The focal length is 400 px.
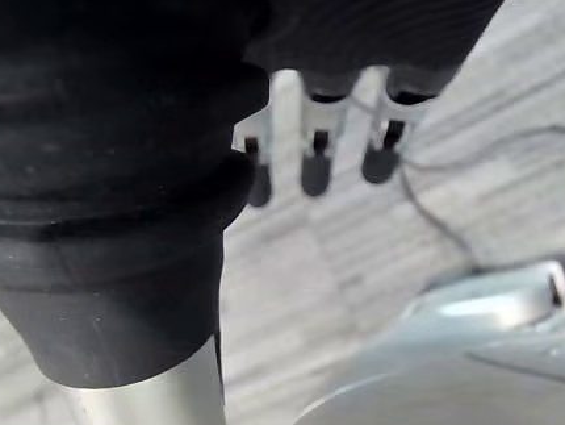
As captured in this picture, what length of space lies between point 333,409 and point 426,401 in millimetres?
29

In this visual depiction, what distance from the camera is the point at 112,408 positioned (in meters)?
0.064

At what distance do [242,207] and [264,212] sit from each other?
1.826 feet

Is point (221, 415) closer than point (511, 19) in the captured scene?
Yes

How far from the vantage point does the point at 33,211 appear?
0.047m

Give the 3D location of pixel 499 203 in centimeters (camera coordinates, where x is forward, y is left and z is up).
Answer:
(50.6, -28.0, 1.1)

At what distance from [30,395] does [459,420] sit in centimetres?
84.7

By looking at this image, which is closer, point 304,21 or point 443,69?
point 304,21

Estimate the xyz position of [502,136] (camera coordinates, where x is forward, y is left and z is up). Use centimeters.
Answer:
(52.2, -28.8, 9.9)

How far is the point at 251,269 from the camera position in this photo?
605mm

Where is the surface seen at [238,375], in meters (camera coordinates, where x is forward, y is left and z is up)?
(0.580, 0.066, -0.244)

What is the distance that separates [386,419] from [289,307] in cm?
47.5

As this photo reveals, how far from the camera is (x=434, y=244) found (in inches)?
20.59

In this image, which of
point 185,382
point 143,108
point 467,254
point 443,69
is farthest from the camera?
point 467,254

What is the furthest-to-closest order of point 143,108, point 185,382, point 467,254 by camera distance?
1. point 467,254
2. point 185,382
3. point 143,108

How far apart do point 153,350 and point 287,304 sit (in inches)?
20.77

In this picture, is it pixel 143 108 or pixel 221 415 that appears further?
pixel 221 415

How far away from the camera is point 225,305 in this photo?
609mm

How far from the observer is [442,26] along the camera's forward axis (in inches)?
2.96

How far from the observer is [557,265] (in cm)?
47.1

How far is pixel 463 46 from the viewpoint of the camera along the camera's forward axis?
0.088m

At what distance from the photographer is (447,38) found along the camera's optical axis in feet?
0.263

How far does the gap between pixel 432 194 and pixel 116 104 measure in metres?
0.544
